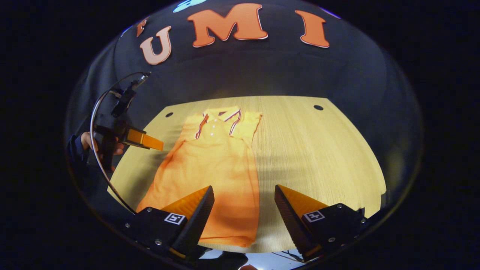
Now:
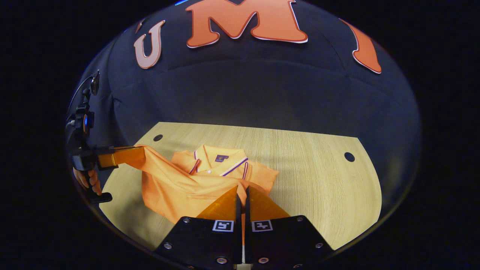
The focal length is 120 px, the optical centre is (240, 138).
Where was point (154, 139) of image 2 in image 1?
[166, 116]
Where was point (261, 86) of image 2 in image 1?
[243, 67]
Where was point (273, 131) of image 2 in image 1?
[256, 97]
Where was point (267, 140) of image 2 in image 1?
[253, 102]
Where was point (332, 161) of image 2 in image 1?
[303, 109]
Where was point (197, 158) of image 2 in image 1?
[205, 115]
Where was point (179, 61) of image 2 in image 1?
[186, 56]
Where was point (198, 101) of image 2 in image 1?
[201, 82]
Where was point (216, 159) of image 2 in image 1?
[219, 114]
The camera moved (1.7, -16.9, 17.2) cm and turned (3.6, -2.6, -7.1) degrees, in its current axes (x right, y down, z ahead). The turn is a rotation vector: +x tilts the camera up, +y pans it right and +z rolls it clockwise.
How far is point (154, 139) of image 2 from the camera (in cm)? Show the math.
Match in image 1: (166, 116)
Lens distortion: too large to triangulate
Estimated depth ≈ 46.5 cm
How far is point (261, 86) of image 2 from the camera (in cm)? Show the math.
Match in image 1: (243, 67)
Lens distortion: too large to triangulate
Estimated depth ≈ 33.9 cm
